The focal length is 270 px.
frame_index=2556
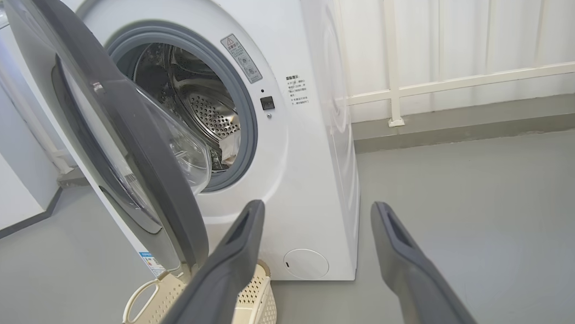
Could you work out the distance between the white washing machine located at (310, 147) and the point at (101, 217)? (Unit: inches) About 46.8 in
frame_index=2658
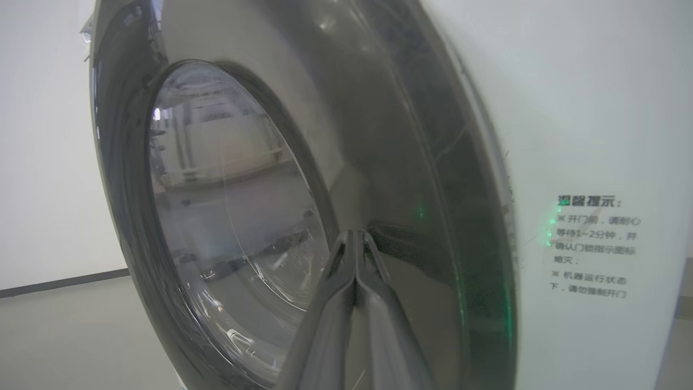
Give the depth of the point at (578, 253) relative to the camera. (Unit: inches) About 3.5 in
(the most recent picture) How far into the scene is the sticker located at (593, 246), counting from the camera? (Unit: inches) About 3.4 in
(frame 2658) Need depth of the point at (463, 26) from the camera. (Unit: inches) About 3.6 in
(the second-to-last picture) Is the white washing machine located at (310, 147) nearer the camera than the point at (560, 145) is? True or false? True
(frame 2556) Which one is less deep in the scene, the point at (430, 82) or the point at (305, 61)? The point at (305, 61)
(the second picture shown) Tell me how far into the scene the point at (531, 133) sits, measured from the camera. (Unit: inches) About 3.5 in
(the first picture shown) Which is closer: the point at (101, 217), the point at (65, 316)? The point at (65, 316)
